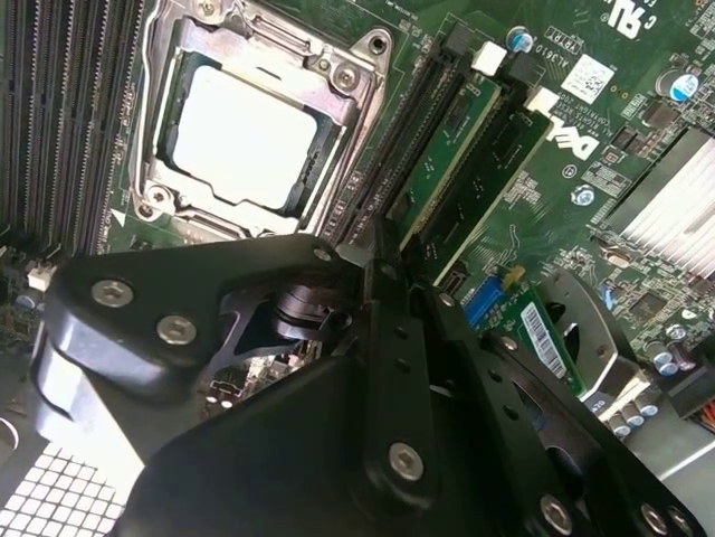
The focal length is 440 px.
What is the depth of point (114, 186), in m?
0.172
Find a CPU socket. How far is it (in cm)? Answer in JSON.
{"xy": [261, 111], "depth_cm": 14.7}
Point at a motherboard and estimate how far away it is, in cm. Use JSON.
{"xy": [530, 139], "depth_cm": 12.8}
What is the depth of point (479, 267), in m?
0.186
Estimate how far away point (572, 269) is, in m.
0.183
